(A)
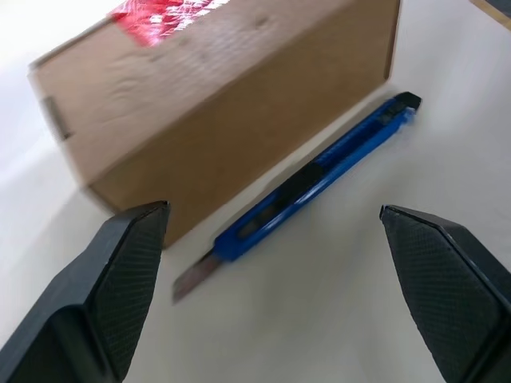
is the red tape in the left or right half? left
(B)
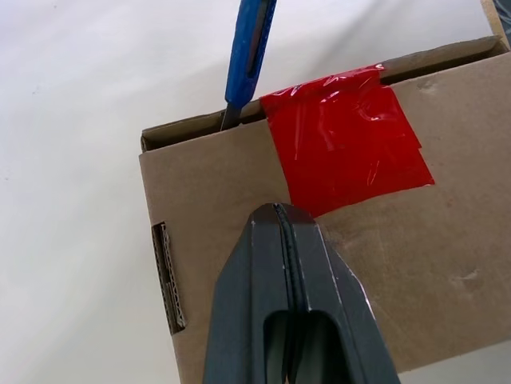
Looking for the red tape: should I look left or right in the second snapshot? right
